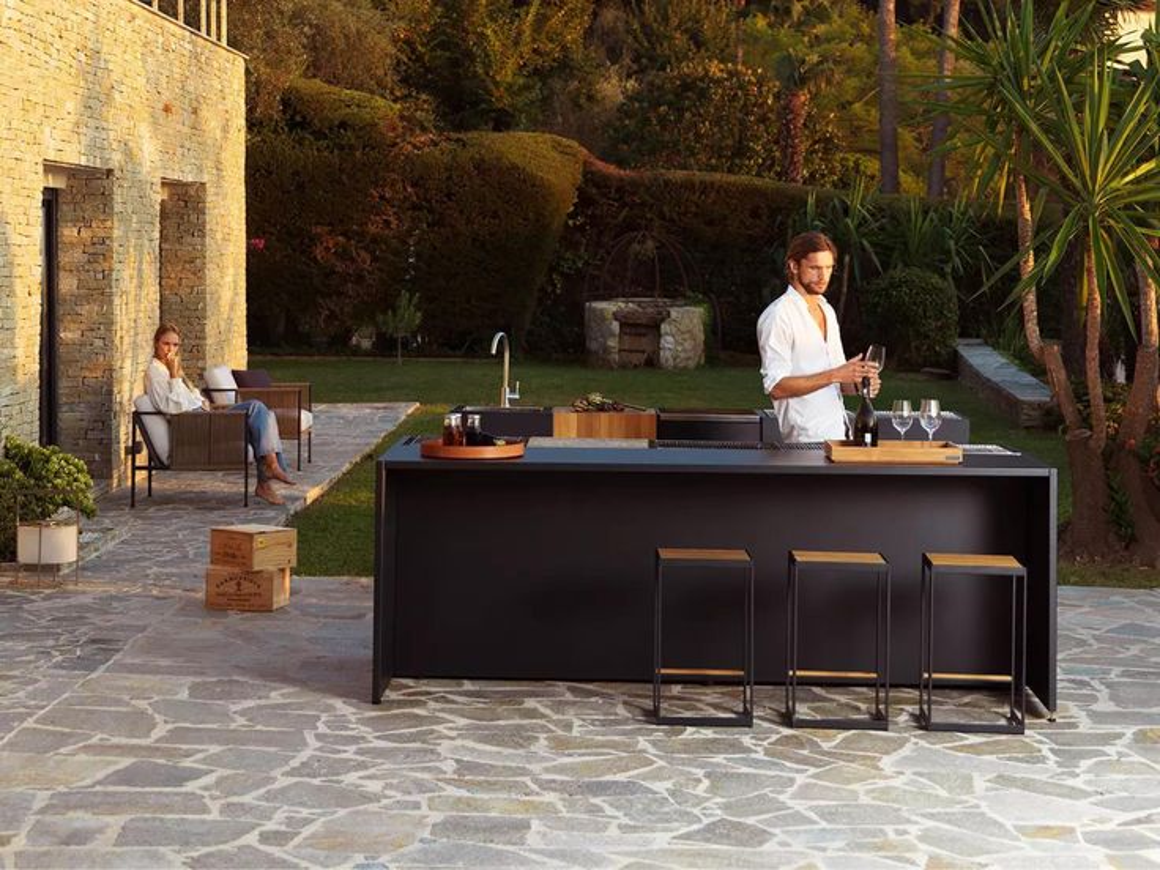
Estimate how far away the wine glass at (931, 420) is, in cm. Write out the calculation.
Endpoints: (929, 398), (930, 441)
True size ~ 16.0 cm
Size in the image = sqrt((930 - 929)**2 + (441 - 398)**2) = 43 px
Focal length ~ 1890 px
Distance from the camera = focal length * true size / size in the image = 1890 * 16.0 / 43 = 703.3 cm
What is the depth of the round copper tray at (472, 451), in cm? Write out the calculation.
Endpoints: (419, 449), (525, 450)
True size ~ 39.4 cm
Size in the image = sqrt((525 - 419)**2 + (450 - 449)**2) = 106 px
Distance from the camera = focal length * true size / size in the image = 1890 * 39.4 / 106 = 702.5 cm
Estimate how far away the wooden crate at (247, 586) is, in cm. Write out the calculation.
Endpoints: (204, 587), (290, 589)
True size ~ 39.7 cm
Size in the image = sqrt((290 - 204)**2 + (589 - 587)**2) = 86 px
Distance from the camera = focal length * true size / size in the image = 1890 * 39.7 / 86 = 872.5 cm
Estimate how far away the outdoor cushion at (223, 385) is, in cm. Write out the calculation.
Endpoints: (220, 365), (220, 406)
True size ~ 30.0 cm
Size in the image = 406 - 365 = 41 px
Distance from the camera = focal length * true size / size in the image = 1890 * 30.0 / 41 = 1382.9 cm
